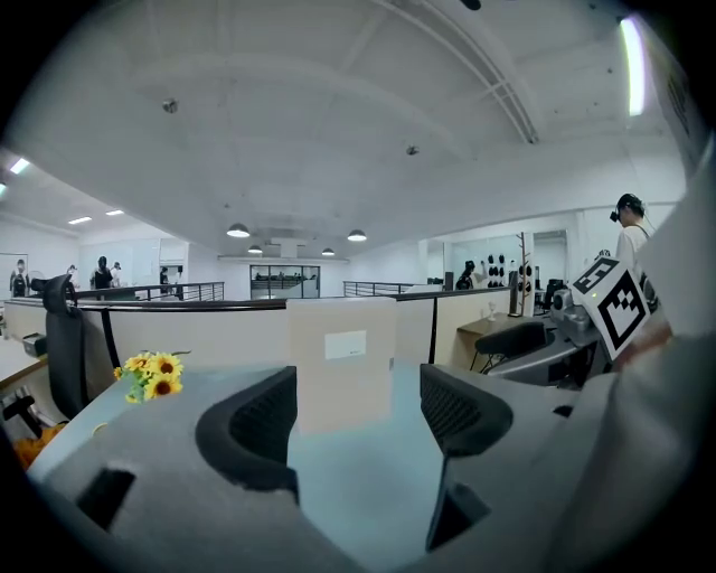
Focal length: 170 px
Between point column 425, row 335 and point column 321, row 325, the one that comes first in depth is point column 321, row 325.
For point column 269, row 316 versus point column 359, row 181, closer to the camera is point column 269, row 316.
Going straight from point column 269, row 316 to point column 321, row 325 covers 0.4 m.
The 3D distance between point column 359, row 181 and point column 493, row 241 comes to 3.9 m.
The photo places point column 492, row 177 at a depth of 2.2 m.
